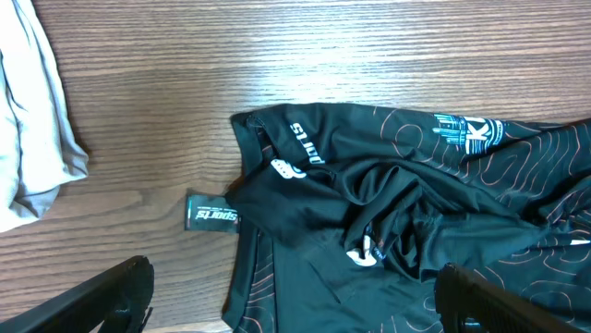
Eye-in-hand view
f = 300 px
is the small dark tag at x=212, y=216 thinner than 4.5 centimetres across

yes

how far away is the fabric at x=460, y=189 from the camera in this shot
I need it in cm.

Somewhere near 25.7 centimetres.

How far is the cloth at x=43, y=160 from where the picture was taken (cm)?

Roughly 19.0 centimetres from the viewpoint.

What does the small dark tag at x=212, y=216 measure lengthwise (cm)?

close to 4.1 centimetres

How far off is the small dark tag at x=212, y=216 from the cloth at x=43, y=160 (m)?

Around 0.117 metres, point to point.

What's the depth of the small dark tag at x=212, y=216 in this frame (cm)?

24.6 centimetres.

